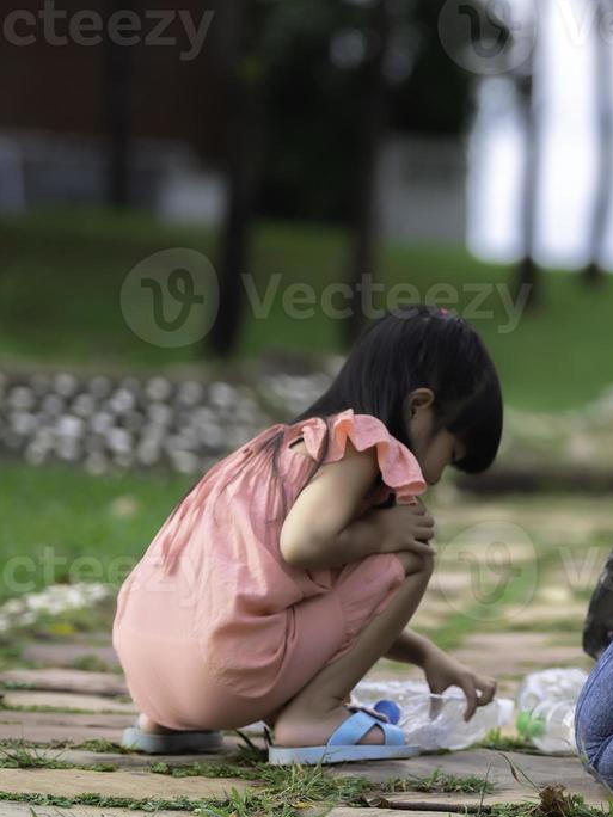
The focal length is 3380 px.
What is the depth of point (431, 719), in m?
7.26
